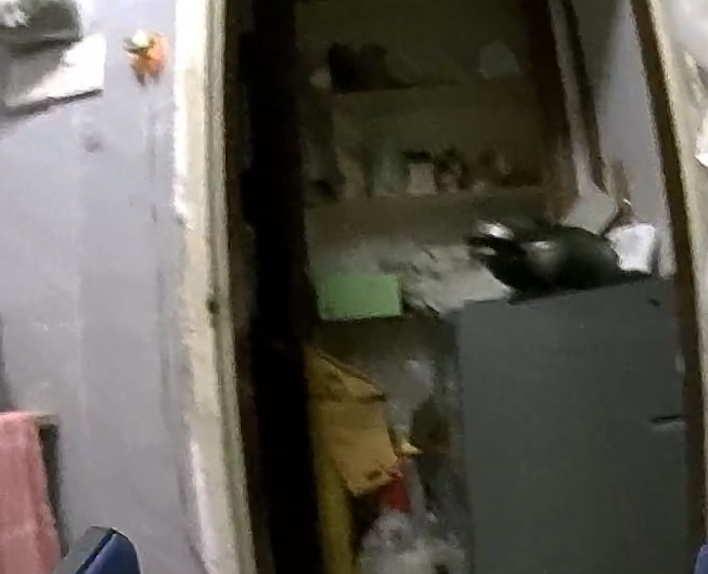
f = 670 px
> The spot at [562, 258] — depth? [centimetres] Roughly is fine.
137 cm
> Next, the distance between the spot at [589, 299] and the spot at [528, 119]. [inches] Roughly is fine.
44 in
